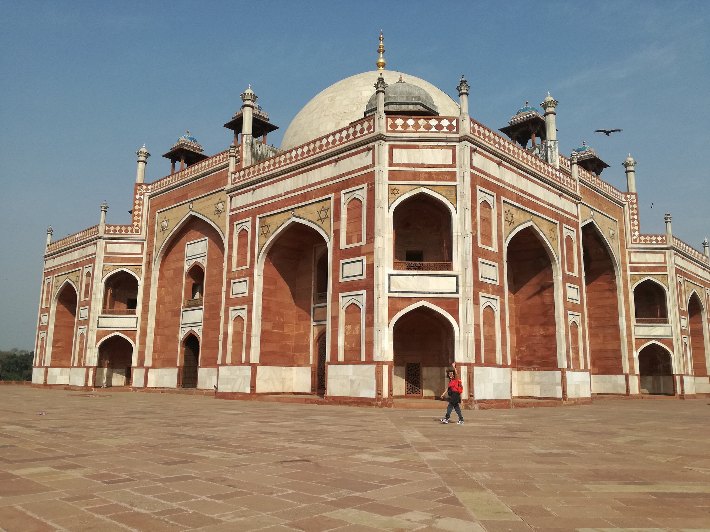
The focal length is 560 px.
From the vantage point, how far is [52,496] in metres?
4.07

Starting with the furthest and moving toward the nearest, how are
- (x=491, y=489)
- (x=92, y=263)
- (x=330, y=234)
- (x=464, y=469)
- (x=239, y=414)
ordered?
(x=92, y=263)
(x=330, y=234)
(x=239, y=414)
(x=464, y=469)
(x=491, y=489)

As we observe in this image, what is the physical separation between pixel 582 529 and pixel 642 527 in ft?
1.32

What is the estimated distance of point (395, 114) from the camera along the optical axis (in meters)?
17.8

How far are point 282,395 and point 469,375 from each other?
723cm

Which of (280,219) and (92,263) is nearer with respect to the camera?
(280,219)

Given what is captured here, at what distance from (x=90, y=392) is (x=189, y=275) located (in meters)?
6.17

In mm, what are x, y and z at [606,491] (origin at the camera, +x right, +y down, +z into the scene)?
(2018, 1816, 4512)

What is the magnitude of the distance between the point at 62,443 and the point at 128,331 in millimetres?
20388

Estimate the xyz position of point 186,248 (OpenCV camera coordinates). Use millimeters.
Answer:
(-7338, -749, 24469)

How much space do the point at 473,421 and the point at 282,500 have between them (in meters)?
7.64

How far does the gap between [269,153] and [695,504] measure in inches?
827

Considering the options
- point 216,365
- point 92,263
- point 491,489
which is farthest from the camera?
point 92,263

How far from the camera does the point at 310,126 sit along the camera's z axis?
80.2 feet

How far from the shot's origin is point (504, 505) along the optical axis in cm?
406

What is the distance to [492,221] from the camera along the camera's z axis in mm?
16500

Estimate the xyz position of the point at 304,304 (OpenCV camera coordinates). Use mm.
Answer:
(-1808, 1381, 20266)

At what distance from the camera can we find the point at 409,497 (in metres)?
4.24

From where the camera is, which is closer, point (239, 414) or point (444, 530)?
point (444, 530)

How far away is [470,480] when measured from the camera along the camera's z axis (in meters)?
4.91

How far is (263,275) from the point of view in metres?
19.6

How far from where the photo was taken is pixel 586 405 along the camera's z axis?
18.3 metres

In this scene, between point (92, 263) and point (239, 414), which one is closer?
point (239, 414)
